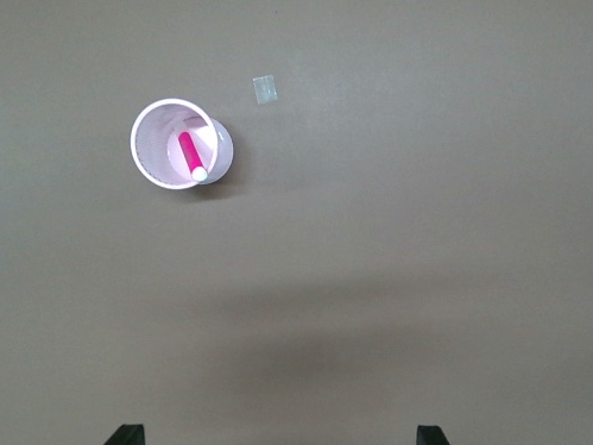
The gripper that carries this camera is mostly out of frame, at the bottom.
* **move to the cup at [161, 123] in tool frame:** Left: 159 millimeters / up: 187 millimeters / forward: 368 millimeters.
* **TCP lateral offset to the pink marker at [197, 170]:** Left: 103 millimeters.
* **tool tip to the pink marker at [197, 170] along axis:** 305 millimeters.
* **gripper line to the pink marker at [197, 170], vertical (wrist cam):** Up: 127 millimeters.
